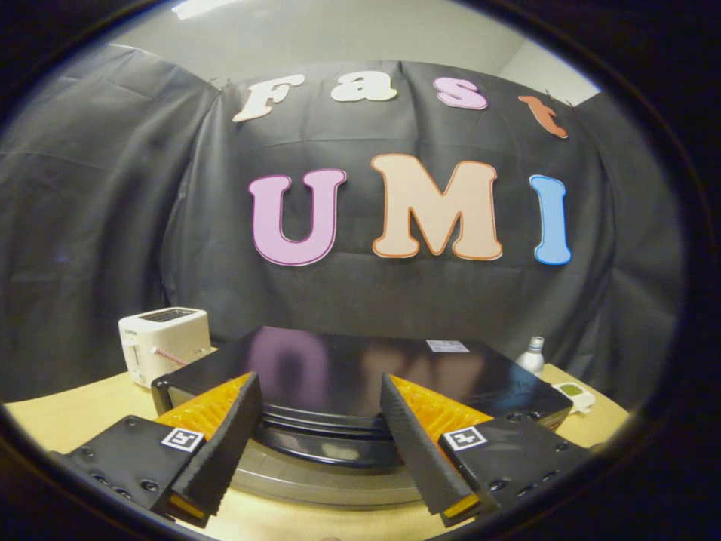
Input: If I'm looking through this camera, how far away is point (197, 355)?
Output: 16.4 in
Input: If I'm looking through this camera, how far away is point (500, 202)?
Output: 21.8 in
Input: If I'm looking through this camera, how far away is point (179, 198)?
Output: 26.1 in
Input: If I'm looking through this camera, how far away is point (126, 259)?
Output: 19.8 in
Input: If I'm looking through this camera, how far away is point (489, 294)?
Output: 22.2 in
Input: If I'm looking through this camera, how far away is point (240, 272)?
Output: 25.7 in
